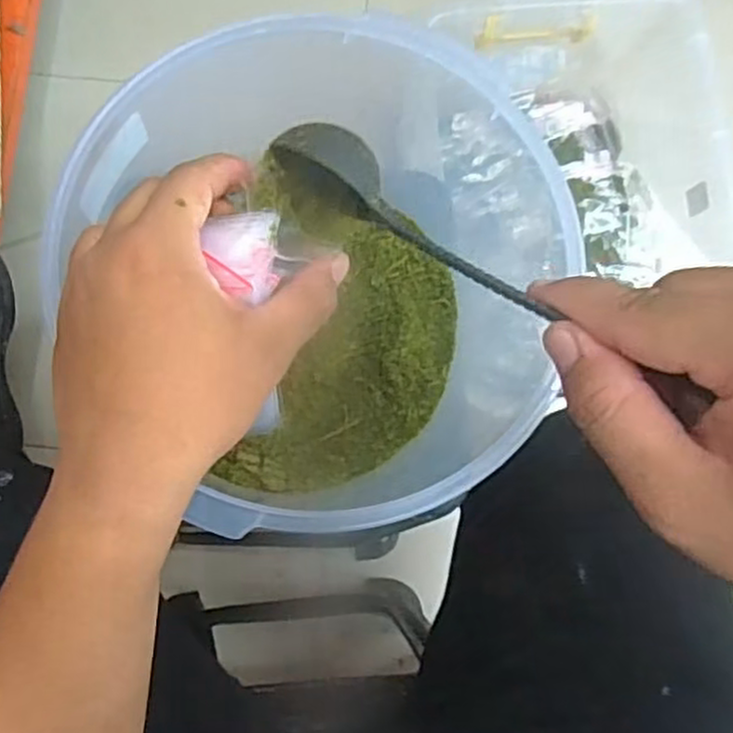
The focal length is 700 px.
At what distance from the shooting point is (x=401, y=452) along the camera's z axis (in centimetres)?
45.5

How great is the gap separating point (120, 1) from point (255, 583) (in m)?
0.979

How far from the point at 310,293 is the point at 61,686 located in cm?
18.1

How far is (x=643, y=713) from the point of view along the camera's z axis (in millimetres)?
453

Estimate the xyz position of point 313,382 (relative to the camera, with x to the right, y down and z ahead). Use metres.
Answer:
(-0.043, 0.013, 0.493)

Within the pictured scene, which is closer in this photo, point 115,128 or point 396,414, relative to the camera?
point 115,128

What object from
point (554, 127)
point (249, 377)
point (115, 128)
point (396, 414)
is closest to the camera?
point (249, 377)

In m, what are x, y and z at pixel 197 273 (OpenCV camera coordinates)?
(-0.065, -0.034, 0.254)

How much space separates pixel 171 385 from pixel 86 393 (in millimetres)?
35

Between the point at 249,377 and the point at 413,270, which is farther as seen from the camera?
the point at 413,270

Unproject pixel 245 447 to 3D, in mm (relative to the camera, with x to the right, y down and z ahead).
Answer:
(-84, 55, 453)

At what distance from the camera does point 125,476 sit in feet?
0.768

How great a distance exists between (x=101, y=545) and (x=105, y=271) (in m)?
0.099

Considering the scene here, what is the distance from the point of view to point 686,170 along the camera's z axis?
100.7cm

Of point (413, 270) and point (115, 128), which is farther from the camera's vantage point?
point (413, 270)

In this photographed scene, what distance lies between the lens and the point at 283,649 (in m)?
0.996

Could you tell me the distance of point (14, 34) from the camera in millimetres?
880

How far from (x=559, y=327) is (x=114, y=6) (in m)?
1.169

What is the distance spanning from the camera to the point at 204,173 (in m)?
0.273

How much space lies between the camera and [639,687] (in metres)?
0.461

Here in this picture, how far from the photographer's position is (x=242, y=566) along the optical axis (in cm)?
100.3

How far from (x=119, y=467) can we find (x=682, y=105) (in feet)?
3.156

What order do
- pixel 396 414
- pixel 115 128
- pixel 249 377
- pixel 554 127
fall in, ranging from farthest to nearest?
pixel 554 127 → pixel 396 414 → pixel 115 128 → pixel 249 377
